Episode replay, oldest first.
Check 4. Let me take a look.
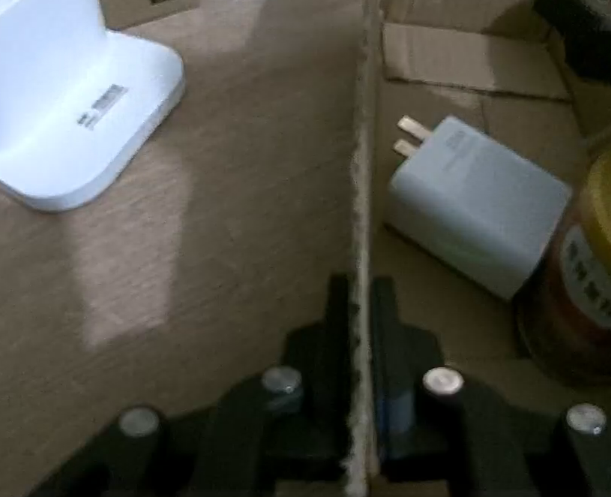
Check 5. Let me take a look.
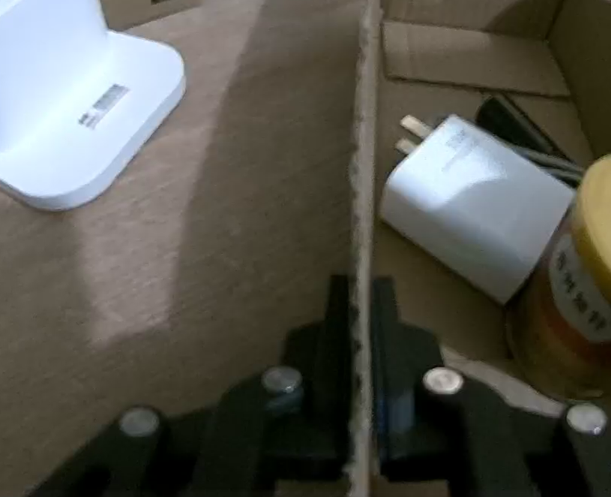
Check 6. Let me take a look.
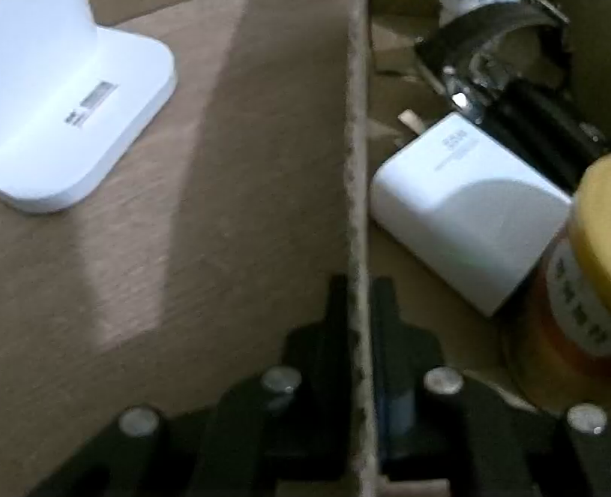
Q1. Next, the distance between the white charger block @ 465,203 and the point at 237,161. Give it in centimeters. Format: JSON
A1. {"value_cm": 9.0}

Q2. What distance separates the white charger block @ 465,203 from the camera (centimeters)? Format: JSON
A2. {"value_cm": 13.4}

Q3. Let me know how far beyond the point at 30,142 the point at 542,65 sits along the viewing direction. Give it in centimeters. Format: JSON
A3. {"value_cm": 3.9}

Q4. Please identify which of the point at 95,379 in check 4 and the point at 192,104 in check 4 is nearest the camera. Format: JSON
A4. {"value": "point at 95,379 in check 4"}

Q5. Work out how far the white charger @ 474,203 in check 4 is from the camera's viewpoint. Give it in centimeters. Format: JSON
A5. {"value_cm": 14.2}

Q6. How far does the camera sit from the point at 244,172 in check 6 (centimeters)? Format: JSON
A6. {"value_cm": 17.5}

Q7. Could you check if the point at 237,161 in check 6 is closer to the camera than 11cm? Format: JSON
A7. {"value": false}

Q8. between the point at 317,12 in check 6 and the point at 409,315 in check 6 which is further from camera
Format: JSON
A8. {"value": "point at 317,12 in check 6"}

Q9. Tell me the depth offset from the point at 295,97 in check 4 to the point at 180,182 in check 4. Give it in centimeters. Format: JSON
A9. {"value_cm": -2.8}

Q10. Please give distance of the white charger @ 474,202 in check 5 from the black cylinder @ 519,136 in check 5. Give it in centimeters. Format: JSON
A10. {"value_cm": 5.6}

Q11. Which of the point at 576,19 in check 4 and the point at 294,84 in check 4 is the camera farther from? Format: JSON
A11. {"value": "point at 294,84 in check 4"}

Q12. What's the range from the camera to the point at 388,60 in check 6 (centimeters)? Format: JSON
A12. {"value_cm": 20.8}

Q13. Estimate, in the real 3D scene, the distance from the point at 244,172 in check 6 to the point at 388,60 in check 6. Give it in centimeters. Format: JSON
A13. {"value_cm": 9.5}

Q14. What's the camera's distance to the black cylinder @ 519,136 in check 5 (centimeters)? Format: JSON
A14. {"value_cm": 17.3}

